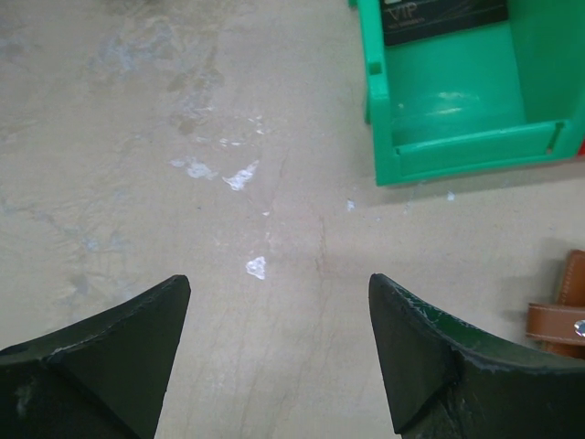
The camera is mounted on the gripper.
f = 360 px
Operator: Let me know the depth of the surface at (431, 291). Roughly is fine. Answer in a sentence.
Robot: Along the camera's viewing axis, the surface at (431, 291) is 25 cm out.
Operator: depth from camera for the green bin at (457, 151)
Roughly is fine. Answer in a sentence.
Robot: The estimated depth of the green bin at (457, 151) from the camera is 21 cm.
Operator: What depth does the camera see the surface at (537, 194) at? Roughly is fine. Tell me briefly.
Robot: The camera depth at the surface at (537, 194) is 24 cm.
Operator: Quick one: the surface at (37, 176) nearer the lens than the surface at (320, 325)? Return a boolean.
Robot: False
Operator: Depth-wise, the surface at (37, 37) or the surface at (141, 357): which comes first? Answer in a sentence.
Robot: Checking the surface at (37, 37) against the surface at (141, 357), the one with less depth is the surface at (141, 357).
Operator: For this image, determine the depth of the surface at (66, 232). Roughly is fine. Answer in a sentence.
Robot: In this image, the depth of the surface at (66, 232) is roughly 30 cm.
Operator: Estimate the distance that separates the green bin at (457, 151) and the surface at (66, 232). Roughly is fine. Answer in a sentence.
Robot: A string stretched from the green bin at (457, 151) to the surface at (66, 232) would measure 31 cm.
